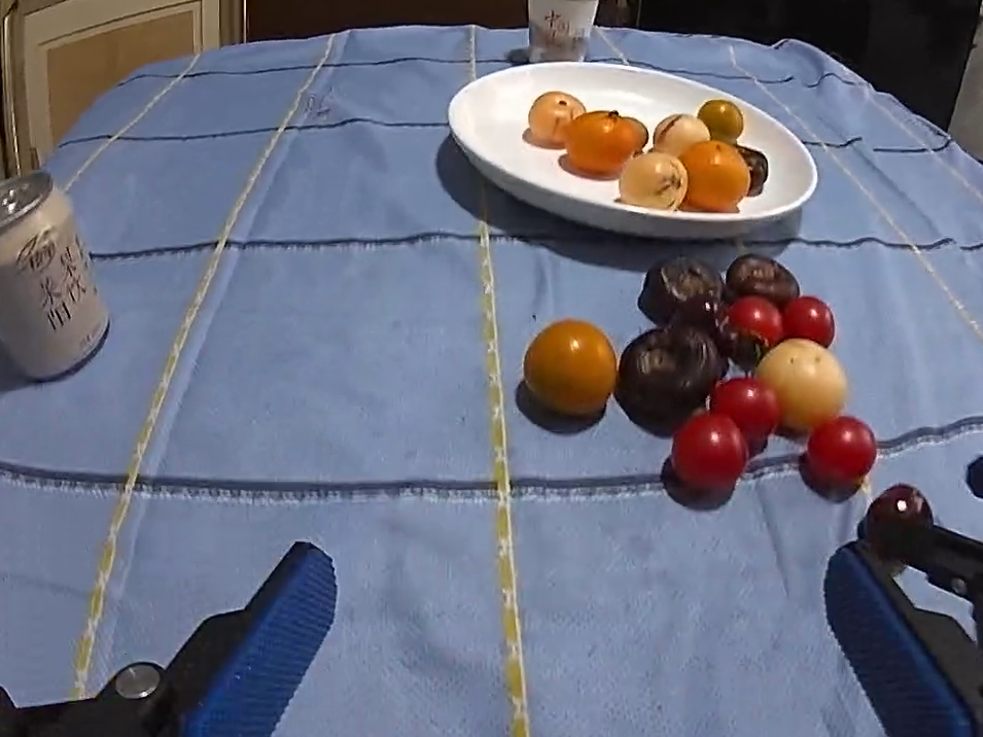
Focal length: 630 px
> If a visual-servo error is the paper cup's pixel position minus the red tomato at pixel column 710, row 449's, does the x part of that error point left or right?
left
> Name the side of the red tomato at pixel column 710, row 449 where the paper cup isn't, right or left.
right
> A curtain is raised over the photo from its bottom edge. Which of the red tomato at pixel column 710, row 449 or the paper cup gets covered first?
the red tomato
